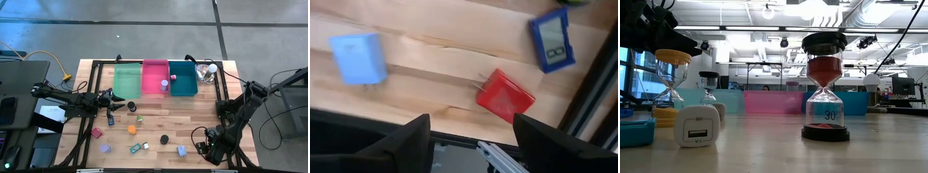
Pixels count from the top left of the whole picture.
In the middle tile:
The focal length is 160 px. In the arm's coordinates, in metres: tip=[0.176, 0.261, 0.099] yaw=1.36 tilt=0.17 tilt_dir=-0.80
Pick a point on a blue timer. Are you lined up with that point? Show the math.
Blue timer: at (552, 45)
Spot straight below the gripper: (476, 64)
Error right in the picture: about 0.087 m
Error up in the picture: about 0.025 m
Picture right, in the arm's axes = (cos(yaw), sin(yaw)) = (cos(1.36), sin(1.36)) = (0.209, 0.978)
Picture up, in the arm's axes = (-sin(yaw), cos(yaw)) = (-0.978, 0.209)
Move = error right * picture right + error up * picture up = 0.087 * (0.209, 0.978) + 0.025 * (-0.978, 0.209) = (-0.006, 0.090) m
Target = tip + move = (0.176, 0.261) + (-0.006, 0.090) = (0.170, 0.351) m
Distance to move = sqrt((-0.006)^2 + 0.090^2) = 0.090 m
Lined up (within 0.02 m)? 0.090 >= 0.02, so no
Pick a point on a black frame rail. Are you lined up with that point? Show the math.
Black frame rail: at (592, 96)
Spot straight below the gripper: (476, 64)
Error right in the picture: about 0.145 m
Error up in the picture: about -0.031 m
Picture right, in the arm's axes = (cos(yaw), sin(yaw)) = (cos(1.36), sin(1.36)) = (0.209, 0.978)
Picture up, in the arm's axes = (-sin(yaw), cos(yaw)) = (-0.978, 0.209)
Move = error right * picture right + error up * picture up = 0.145 * (0.209, 0.978) + (-0.031) * (-0.978, 0.209) = (0.061, 0.135) m
Target = tip + move = (0.176, 0.261) + (0.061, 0.135) = (0.237, 0.396) m
Distance to move = sqrt(0.061^2 + 0.135^2) = 0.148 m
Lined up (within 0.02 m)? 0.148 >= 0.02, so no
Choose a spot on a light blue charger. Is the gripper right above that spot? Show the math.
Light blue charger: at (358, 58)
Spot straight below the gripper: (476, 64)
Error right in the picture: about -0.132 m
Error up in the picture: about 0.014 m
Picture right, in the arm's axes = (cos(yaw), sin(yaw)) = (cos(1.36), sin(1.36)) = (0.209, 0.978)
Picture up, in the arm's axes = (-sin(yaw), cos(yaw)) = (-0.978, 0.209)
Move = error right * picture right + error up * picture up = -0.132 * (0.209, 0.978) + 0.014 * (-0.978, 0.209) = (-0.041, -0.126) m
Target = tip + move = (0.176, 0.261) + (-0.041, -0.126) = (0.135, 0.135) m
Distance to move = sqrt((-0.041)^2 + (-0.126)^2) = 0.133 m
Lined up (within 0.02 m)? 0.133 >= 0.02, so no
